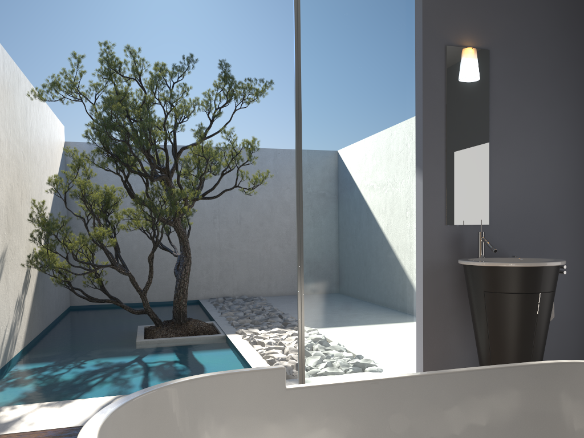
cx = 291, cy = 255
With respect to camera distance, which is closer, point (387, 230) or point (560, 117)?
point (387, 230)

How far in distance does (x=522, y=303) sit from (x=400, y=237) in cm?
96

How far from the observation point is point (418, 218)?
3.63m

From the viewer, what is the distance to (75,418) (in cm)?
323

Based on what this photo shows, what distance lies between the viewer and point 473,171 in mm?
3665

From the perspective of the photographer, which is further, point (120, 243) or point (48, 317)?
point (120, 243)

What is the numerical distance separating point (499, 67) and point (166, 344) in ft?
13.9

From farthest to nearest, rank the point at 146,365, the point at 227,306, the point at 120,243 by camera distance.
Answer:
the point at 120,243 > the point at 227,306 > the point at 146,365

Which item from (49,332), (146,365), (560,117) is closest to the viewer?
(560,117)

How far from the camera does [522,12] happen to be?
374 cm

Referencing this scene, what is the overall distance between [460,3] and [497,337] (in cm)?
236

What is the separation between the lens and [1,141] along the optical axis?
4730mm

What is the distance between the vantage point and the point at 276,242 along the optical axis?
372 inches

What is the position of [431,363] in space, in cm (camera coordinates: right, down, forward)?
(101, 78, 364)

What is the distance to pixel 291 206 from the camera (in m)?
9.51

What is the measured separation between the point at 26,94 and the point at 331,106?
3.55m

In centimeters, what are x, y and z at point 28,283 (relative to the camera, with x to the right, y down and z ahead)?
(-294, 31, 563)

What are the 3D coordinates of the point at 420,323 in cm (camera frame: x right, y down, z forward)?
(93, 49, 365)

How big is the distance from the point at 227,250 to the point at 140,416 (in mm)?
7838

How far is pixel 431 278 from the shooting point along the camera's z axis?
11.9 feet

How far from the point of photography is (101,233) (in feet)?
17.3

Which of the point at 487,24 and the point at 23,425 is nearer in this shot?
the point at 23,425

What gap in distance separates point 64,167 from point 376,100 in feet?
21.0
